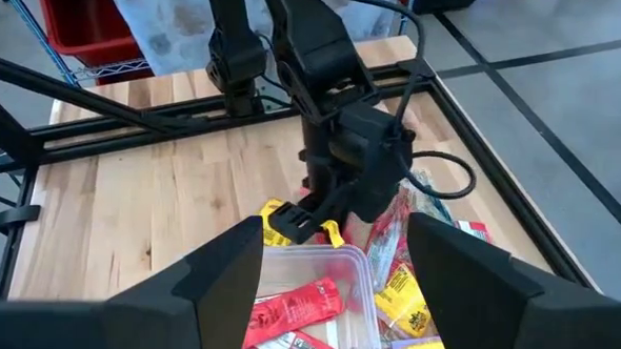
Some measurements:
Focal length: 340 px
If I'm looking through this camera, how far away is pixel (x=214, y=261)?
Its depth is about 7.2 centimeters.
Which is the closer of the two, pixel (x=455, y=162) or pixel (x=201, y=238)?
Pixel (x=201, y=238), it seems.
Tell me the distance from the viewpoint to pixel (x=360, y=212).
It's roughly 39.4 centimeters from the lens.
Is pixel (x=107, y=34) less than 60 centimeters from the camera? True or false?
false
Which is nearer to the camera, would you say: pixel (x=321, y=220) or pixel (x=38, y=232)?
Pixel (x=321, y=220) is in front.
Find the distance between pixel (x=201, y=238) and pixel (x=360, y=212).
Looks like 23.9 centimeters.
